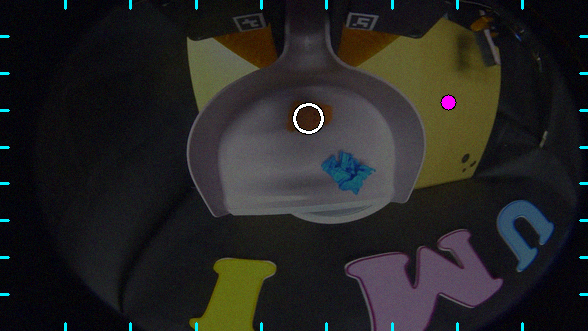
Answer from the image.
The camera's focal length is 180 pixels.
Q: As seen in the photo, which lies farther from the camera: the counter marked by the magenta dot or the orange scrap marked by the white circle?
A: the counter
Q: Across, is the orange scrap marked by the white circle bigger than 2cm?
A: yes
